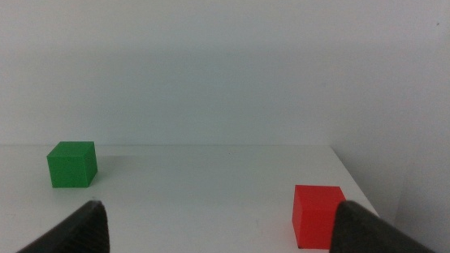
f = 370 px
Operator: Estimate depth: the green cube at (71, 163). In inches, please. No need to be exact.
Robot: 20 in.
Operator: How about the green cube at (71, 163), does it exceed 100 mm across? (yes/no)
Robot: No.
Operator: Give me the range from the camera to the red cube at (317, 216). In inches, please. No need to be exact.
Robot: 15 in.
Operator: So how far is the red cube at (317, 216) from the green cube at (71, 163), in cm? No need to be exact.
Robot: 33 cm.
